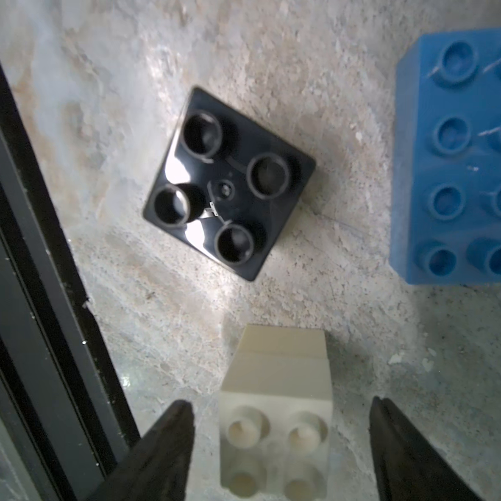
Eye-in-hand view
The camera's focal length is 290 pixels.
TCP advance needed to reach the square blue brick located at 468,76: 1.9 centimeters
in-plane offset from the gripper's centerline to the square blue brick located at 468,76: right by 4.6 centimeters, then up by 9.2 centimeters
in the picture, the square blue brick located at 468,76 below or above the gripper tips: above
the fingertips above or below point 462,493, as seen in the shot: above
